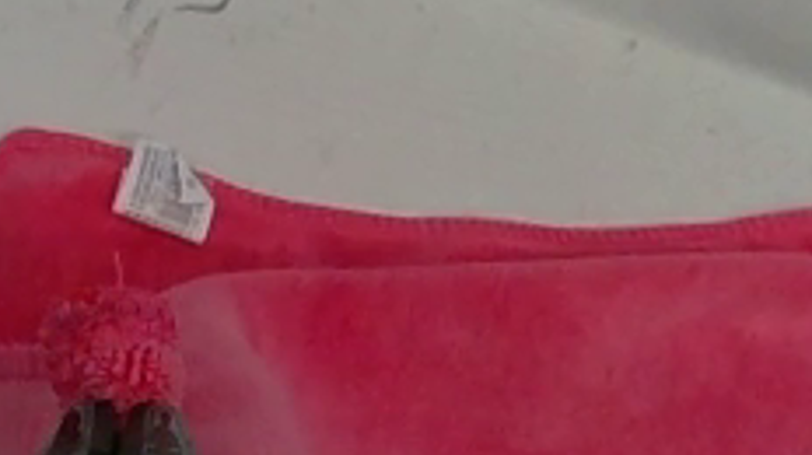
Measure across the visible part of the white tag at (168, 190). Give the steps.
Real size: about 2.4 cm
Endpoints: (124, 173), (212, 207)
Size in the image = sqrt((212 - 124)^2 + (207 - 173)^2) = 94 px
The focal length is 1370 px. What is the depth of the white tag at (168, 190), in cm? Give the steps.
Distance from the camera = focal length * real size / size in the image = 1370 * 2.4 / 94 = 35.0 cm
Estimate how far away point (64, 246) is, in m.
0.343
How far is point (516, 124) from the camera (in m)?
0.383
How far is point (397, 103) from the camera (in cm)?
37.6
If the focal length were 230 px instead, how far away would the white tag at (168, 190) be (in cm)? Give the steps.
Distance from the camera = focal length * real size / size in the image = 230 * 2.4 / 94 = 5.9 cm
